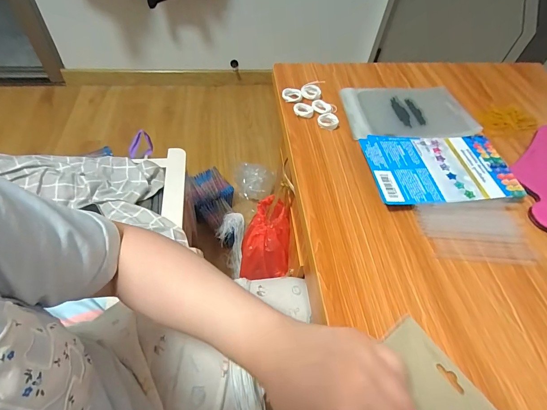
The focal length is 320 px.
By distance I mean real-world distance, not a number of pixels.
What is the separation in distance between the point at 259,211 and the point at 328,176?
0.287 meters

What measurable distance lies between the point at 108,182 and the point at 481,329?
2.657 feet

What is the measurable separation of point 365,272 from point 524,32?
3.312ft

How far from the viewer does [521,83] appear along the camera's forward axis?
2.206ft

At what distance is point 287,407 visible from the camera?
0.235 meters

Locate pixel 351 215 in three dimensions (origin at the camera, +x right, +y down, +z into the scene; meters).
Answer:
(0.096, 0.012, 0.398)

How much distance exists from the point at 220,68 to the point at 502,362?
188.4cm

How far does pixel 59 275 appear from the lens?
0.291m

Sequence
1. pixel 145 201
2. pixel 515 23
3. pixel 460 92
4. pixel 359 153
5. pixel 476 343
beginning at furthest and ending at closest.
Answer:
pixel 515 23
pixel 145 201
pixel 460 92
pixel 359 153
pixel 476 343

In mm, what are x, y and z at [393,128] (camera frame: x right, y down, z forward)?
(192, -124, 517)

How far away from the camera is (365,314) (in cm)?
32.9

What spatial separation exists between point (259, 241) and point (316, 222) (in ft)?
0.842

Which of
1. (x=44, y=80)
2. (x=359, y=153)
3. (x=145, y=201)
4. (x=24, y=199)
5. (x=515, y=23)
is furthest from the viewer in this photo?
(x=44, y=80)

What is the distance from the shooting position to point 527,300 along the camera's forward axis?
352 millimetres

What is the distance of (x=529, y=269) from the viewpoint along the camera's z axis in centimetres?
37.4

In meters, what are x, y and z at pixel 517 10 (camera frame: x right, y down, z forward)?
(0.690, -0.551, 0.911)

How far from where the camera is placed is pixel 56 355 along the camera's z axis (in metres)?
0.265

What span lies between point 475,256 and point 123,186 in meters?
0.769

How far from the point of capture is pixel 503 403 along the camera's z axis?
292 millimetres

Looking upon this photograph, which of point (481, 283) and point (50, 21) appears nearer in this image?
point (481, 283)

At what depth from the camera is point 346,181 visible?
0.445 m

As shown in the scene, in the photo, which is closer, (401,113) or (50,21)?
(401,113)

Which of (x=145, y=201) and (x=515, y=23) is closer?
(x=145, y=201)
